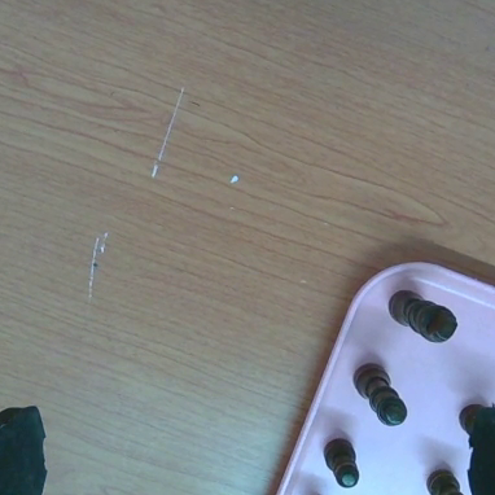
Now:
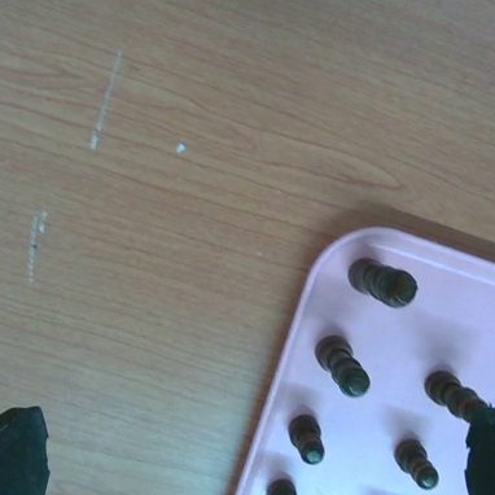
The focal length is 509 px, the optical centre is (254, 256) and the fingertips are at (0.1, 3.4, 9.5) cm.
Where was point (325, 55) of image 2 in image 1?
[375, 96]
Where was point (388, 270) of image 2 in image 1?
[429, 305]
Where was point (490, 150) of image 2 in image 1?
out of view
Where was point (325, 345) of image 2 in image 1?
[364, 372]
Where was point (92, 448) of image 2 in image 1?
[137, 457]
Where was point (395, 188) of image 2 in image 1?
[438, 225]
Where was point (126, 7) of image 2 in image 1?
[190, 47]
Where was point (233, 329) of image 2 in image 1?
[276, 352]
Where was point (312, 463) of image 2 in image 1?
[347, 486]
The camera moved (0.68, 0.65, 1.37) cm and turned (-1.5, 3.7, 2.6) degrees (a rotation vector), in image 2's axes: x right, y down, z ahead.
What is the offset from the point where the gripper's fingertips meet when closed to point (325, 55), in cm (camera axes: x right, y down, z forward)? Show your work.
Same point in image 1: (375, 96)
Lens distortion: small
With the camera's turn undone = (375, 96) rotated by (1.5, -3.7, -2.6) degrees = (334, 79)
Disparity in y = 79 - 55 = 24 px
Pixels from centre = 79 - 256 = -177 px
Depth = (focal length * move down - pixels from centre * move ahead) / disparity = (509 * 0.65 - (-177) * 1.37) / 24 = (330.85 - (-242.49)) / 24 = 573.34 / 24 = 23.9 cm
Right of the camera = (x - centre x) * depth / focal length = (325 - 254) * 23.9 / 509 = 3.3 cm
Down from the camera = (y - centre y) * depth / focal length = (55 - 256) * 23.9 / 509 = -9.4 cm
Offset = (right, down, depth) - fingertips = (3.3, -9.4, 23.9) - (0.1, 3.4, 9.5) = (3.2, -12.8, 14.4) cm
If I closed now, would that point be between the fingertips? no
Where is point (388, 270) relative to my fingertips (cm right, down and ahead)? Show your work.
Same point in image 1: (429, 305)
Lens distortion: small
With the camera's turn undone = (429, 305) rotated by (1.5, -3.7, -2.6) degrees = (394, 284)
Disparity in y = 284 - 270 = 14 px
Pixels from centre = 284 - 256 = 28 px
Depth = (focal length * move down - pixels from centre * move ahead) / disparity = (509 * 0.65 - 28 * 1.37) / 14 = (330.85 - 38.36) / 14 = 292.49 / 14 = 20.9 cm
Right of the camera = (x - centre x) * depth / focal length = (388 - 254) * 20.9 / 509 = 5.5 cm
Down from the camera = (y - centre y) * depth / focal length = (270 - 256) * 20.9 / 509 = 0.6 cm
Offset = (right, down, depth) - fingertips = (5.5, 0.6, 20.9) - (0.1, 3.4, 9.5) = (5.4, -2.8, 11.4) cm
If I closed now, would that point be between the fingertips? no
